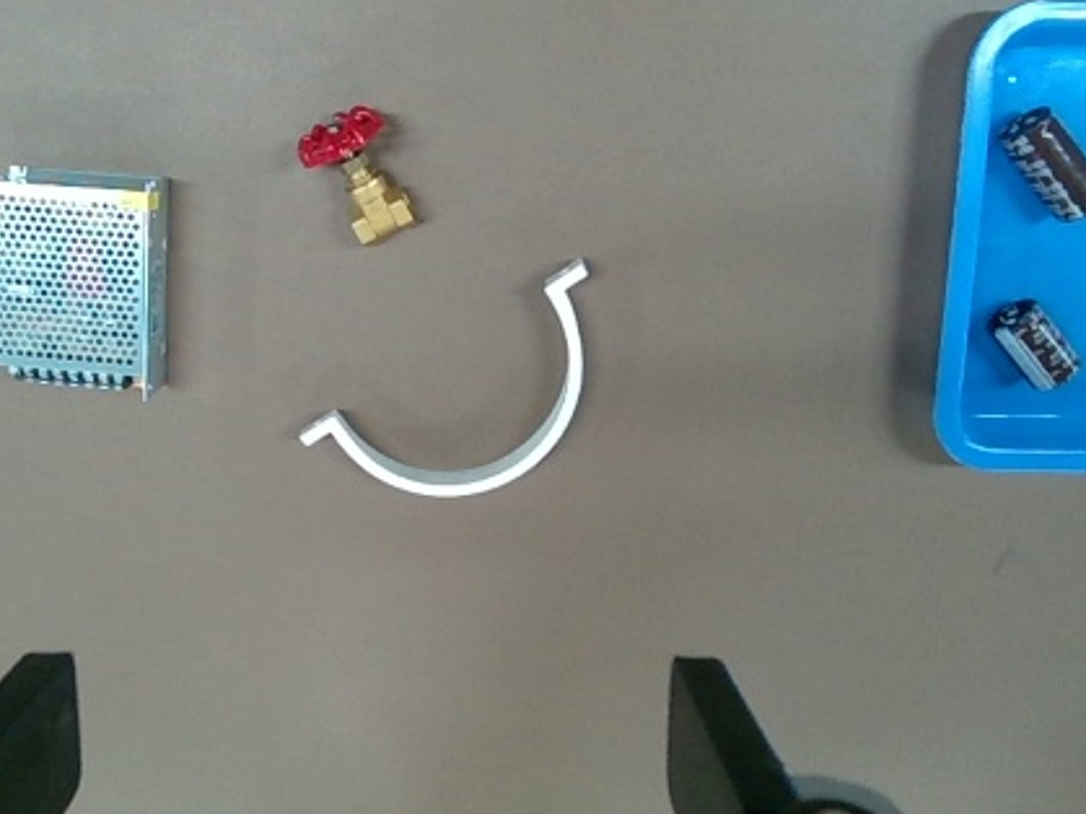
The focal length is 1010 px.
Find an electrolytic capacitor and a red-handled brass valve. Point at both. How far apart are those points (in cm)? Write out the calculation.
Electrolytic capacitor: pixel (1040, 146), depth ≈ 54.1 cm
Red-handled brass valve: pixel (379, 206), depth ≈ 57.3 cm
Gap across the image ≈ 36.1 cm
Depth gap = 57.3 − 54.1 = 3.2 cm
Distance = √(gap across the image² + depth gap²) = √(36.1² + 3.2²) = 36.2 cm
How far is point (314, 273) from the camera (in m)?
0.608
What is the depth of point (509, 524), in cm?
63.5
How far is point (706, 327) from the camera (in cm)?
60.2
